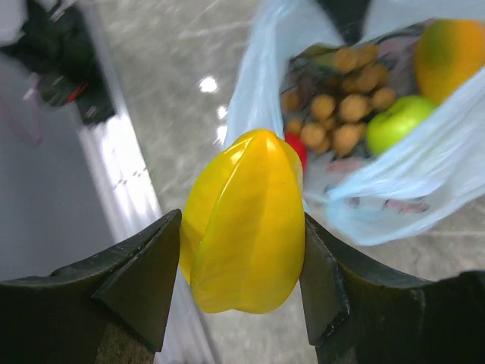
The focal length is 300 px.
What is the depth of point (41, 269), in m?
0.51
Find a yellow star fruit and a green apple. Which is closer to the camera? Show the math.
Yellow star fruit: pixel (246, 220), depth ≈ 11.7 cm
Green apple: pixel (398, 123), depth ≈ 30.8 cm
Compare the depths: 11.7 < 30.8
Closer: yellow star fruit
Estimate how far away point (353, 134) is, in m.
0.33
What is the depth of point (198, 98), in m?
0.44
